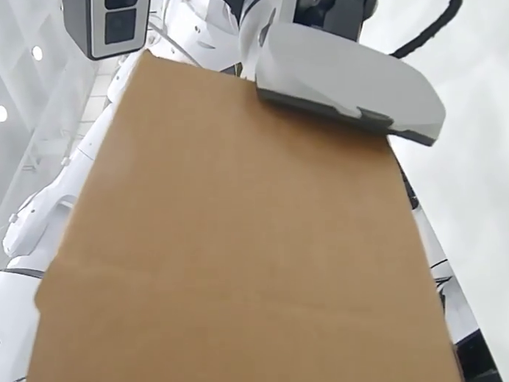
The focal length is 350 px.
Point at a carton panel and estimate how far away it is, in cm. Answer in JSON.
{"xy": [248, 299], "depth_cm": 6.6}
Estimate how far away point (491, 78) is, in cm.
29.1
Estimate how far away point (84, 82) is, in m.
6.159
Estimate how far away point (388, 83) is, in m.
0.104
